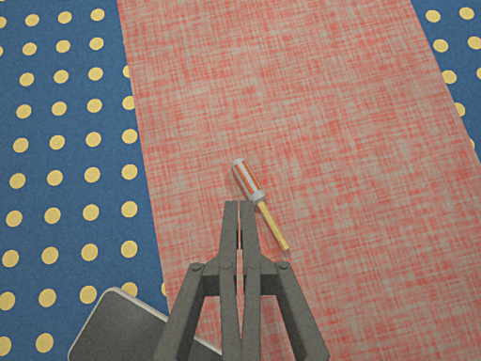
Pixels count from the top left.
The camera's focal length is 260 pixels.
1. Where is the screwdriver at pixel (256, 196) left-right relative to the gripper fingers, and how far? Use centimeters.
right: 1.7 centimeters
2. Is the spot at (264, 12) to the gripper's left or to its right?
right
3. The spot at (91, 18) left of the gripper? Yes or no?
yes
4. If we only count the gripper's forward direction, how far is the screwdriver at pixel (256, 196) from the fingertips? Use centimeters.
approx. 5.1 centimeters
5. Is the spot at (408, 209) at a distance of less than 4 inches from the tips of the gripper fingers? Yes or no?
no
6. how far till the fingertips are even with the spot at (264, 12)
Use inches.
approx. 8.2 inches
